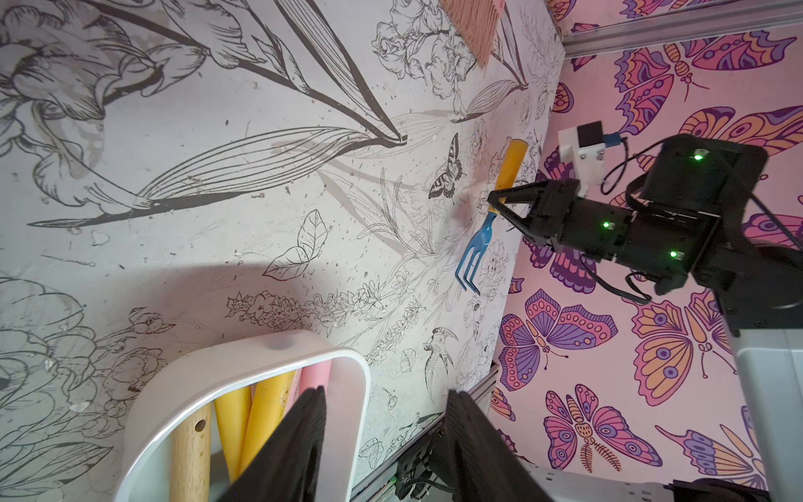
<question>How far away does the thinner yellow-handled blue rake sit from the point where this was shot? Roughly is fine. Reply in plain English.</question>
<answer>The z-distance from the camera to the thinner yellow-handled blue rake is 45 cm.</answer>
